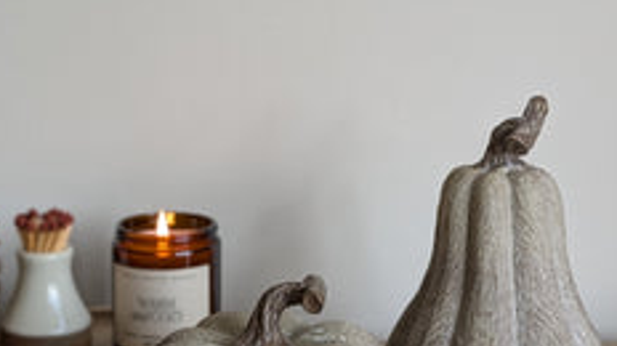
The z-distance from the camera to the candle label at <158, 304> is 45.1 in.
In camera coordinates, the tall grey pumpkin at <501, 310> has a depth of 42.0 in.
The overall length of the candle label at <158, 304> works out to 2.6 in.
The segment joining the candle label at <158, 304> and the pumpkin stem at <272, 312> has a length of 6.0 in.
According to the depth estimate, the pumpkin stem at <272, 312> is 39.9 in from the camera.
